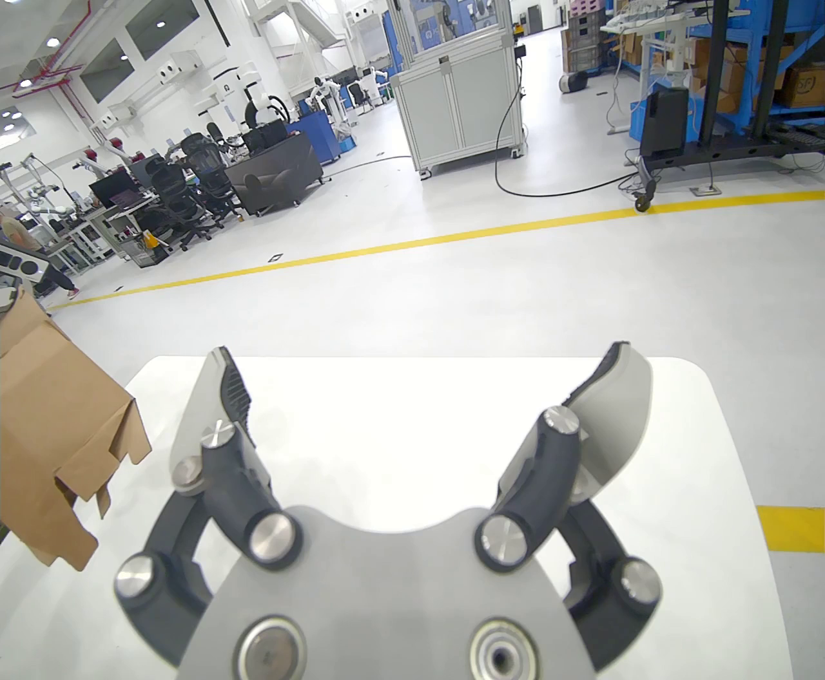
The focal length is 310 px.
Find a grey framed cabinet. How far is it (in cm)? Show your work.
Location: (451, 109)
Edges: (393, 90), (518, 80)
Apparent span = √((518 − 393)² + (90 − 80)²) = 125 px
Actual span ≈ 87.0 cm
Depth = focal length × actual span ÷ apparent span = 310 × 87.0 ÷ 125 = 215.8 cm
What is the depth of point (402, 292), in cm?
168.5
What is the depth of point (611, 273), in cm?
128.4
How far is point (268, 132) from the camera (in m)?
2.881
